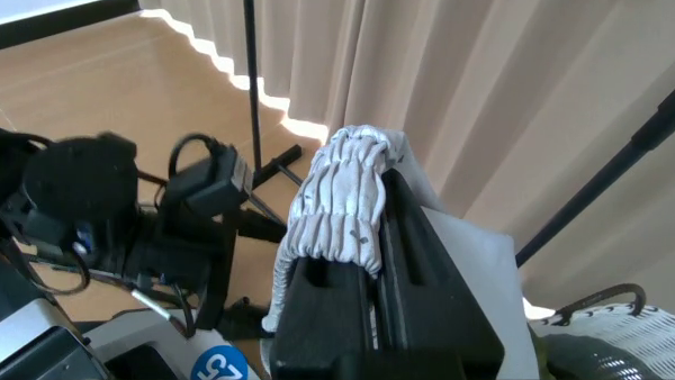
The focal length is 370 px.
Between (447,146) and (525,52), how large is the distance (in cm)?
32.2

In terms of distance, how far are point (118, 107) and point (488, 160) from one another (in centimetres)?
127.0

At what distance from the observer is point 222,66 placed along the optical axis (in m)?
1.457

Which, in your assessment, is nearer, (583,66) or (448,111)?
(583,66)

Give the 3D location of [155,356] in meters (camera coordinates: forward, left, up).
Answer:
(0.727, 0.364, -0.336)

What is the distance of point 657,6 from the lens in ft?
1.773

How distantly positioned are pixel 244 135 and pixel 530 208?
36.25 inches

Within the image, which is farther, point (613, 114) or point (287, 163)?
point (287, 163)

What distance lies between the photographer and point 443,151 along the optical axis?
997mm

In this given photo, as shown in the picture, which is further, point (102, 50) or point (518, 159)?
point (102, 50)

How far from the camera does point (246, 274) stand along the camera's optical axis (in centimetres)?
99.0

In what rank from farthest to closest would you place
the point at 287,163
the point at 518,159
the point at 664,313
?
the point at 287,163
the point at 518,159
the point at 664,313

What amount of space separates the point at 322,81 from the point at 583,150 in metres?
0.697

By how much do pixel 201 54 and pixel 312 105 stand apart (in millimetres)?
650

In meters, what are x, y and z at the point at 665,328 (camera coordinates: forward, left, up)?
(0.599, -0.540, -0.229)

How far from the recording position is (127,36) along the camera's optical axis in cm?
156.4

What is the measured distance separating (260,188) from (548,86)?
0.821 meters

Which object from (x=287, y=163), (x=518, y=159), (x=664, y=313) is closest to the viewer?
(x=664, y=313)

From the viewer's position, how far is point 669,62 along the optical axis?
57.3 cm

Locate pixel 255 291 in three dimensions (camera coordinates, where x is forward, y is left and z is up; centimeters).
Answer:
(96.7, 21.5, -27.0)

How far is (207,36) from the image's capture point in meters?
1.398

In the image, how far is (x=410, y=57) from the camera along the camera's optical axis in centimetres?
89.0

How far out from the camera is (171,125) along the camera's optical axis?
128.5 cm
